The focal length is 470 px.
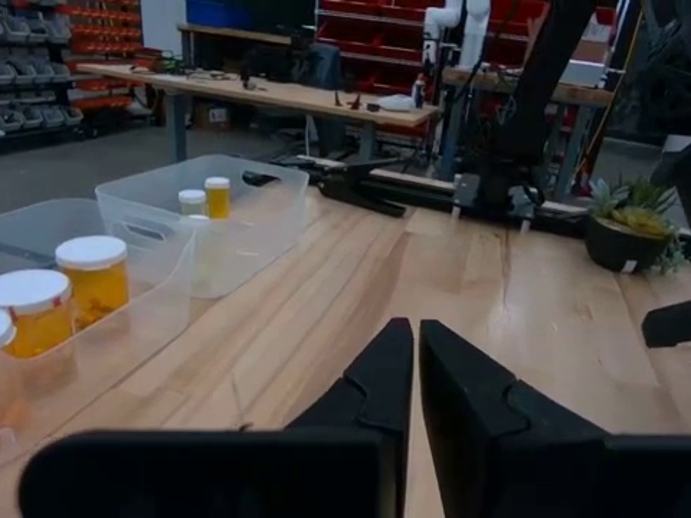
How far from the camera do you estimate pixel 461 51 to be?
2.164 metres

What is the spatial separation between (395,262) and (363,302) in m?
0.108

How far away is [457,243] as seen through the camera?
2.033 ft

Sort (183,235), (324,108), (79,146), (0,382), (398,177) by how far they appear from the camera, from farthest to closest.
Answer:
(79,146) → (324,108) → (398,177) → (183,235) → (0,382)

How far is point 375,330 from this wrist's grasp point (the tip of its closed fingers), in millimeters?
304

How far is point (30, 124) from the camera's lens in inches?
139.69

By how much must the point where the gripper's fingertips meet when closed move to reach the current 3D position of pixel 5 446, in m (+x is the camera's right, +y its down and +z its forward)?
(-0.203, 0.082, 0.155)

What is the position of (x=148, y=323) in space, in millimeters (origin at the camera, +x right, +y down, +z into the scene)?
(-146, 48, 358)

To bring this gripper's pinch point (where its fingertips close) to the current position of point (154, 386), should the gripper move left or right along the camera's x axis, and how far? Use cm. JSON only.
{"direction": "left", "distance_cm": 14.5}

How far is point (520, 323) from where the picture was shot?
0.449m

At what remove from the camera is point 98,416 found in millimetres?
293

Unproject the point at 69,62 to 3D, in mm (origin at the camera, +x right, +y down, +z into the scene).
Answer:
(-2129, -1523, 3746)

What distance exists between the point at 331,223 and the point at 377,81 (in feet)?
11.150

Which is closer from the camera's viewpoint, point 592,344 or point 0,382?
point 0,382

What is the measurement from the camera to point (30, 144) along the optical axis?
3.580 metres

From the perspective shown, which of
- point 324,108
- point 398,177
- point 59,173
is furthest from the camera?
point 59,173

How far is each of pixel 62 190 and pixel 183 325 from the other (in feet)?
9.681

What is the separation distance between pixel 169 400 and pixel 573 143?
7.812ft

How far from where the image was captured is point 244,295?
442 millimetres

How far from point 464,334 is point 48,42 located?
431.0cm

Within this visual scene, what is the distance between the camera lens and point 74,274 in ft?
1.110

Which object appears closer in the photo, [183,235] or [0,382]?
[0,382]

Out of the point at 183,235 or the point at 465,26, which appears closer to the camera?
the point at 183,235

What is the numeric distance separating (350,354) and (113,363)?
0.171 metres

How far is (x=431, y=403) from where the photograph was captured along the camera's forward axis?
0.088m

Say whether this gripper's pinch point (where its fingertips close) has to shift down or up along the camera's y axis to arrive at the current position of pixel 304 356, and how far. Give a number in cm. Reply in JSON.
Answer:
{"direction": "down", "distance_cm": 5.6}

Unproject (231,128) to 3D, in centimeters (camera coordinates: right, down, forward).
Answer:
(-102.0, -117.1, 427.3)
